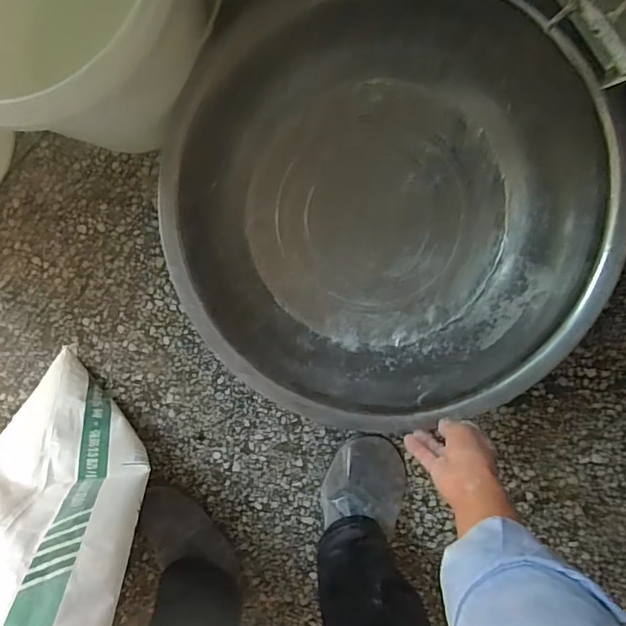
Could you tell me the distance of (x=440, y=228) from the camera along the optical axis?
79.7cm

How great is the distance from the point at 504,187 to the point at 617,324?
288 mm

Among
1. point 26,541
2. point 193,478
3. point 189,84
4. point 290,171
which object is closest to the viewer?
point 26,541

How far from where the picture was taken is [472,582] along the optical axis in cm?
37.5

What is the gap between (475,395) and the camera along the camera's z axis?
0.650m

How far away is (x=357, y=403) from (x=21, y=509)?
0.439 meters

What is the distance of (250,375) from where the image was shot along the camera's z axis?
65.6 cm

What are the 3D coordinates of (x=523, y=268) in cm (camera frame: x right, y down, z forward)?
(29.4, -6.1, 75.3)

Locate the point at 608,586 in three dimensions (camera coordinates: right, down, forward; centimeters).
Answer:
(50.8, 47.4, 90.4)

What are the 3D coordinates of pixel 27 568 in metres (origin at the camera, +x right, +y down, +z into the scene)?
(-0.282, 0.252, 0.471)

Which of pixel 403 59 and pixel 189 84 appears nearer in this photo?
pixel 189 84

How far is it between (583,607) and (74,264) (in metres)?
0.778

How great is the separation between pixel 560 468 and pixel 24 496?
82.6 centimetres

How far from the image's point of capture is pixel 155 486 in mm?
853

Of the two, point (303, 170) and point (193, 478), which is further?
point (193, 478)

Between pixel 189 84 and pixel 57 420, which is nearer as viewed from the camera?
pixel 189 84

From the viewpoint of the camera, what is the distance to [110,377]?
2.728 ft

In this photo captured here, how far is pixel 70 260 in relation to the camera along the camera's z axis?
80.1cm

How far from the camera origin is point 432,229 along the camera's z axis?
0.799 metres

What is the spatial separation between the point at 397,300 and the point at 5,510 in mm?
602

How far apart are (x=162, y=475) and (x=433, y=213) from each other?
0.620m

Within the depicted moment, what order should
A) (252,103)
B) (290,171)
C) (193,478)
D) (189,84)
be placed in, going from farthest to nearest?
(193,478), (290,171), (252,103), (189,84)

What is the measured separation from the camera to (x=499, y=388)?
0.647m
